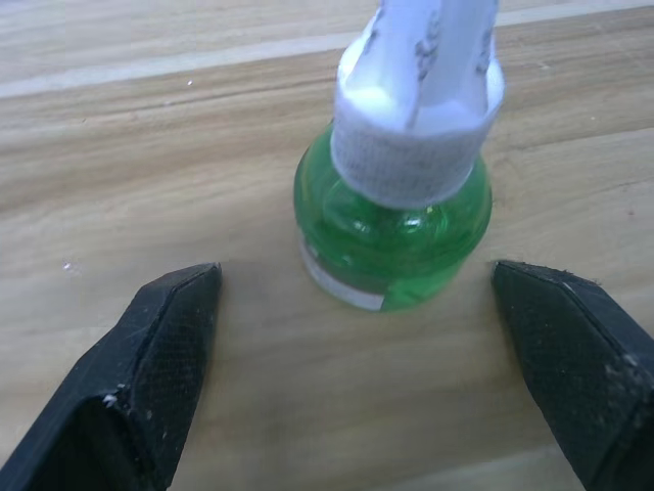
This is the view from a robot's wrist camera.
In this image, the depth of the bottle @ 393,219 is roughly 7.1 cm.
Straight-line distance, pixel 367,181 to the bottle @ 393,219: 1.0 cm.
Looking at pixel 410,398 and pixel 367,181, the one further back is pixel 410,398.
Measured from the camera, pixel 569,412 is 7.0 cm away.
